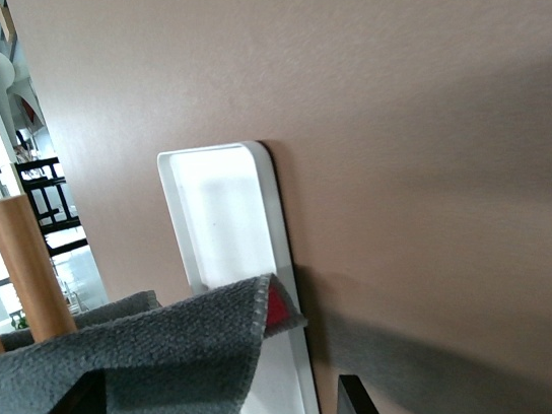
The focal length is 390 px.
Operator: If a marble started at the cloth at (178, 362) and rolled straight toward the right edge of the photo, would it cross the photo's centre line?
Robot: Yes.
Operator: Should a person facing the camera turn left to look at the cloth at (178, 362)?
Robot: No.
